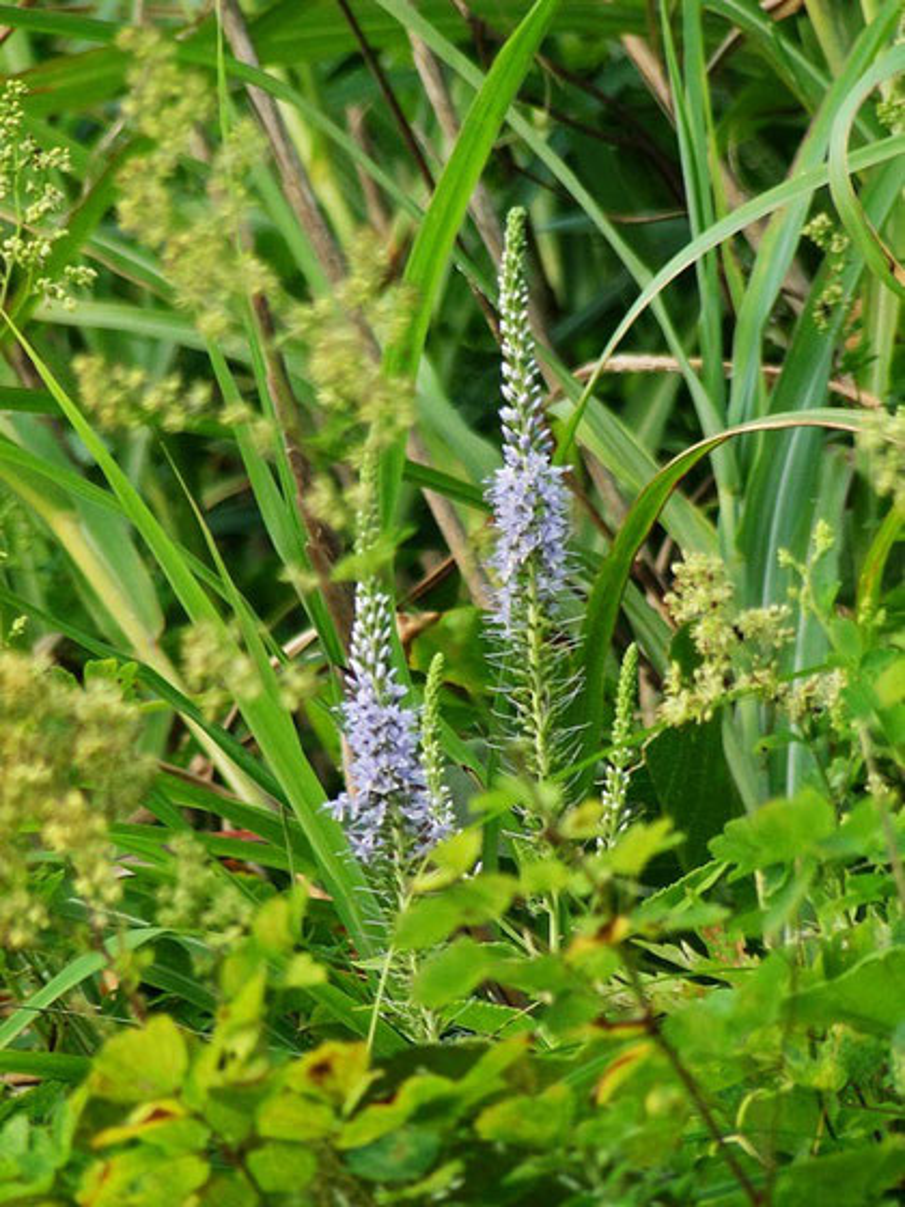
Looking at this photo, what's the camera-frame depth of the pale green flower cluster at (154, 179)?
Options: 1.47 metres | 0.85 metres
0.85 metres
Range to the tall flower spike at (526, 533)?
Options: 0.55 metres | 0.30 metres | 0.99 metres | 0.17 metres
0.99 metres
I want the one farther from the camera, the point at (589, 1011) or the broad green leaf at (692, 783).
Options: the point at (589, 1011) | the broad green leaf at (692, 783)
the broad green leaf at (692, 783)
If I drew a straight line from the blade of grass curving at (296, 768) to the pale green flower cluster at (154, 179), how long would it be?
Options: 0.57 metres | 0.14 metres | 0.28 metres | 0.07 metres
0.28 metres
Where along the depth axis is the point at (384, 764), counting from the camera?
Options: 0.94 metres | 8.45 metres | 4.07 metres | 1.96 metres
0.94 metres
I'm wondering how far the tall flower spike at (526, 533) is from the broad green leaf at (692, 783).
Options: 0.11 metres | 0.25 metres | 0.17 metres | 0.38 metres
0.25 metres
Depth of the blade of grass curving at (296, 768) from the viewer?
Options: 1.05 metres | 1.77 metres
1.05 metres
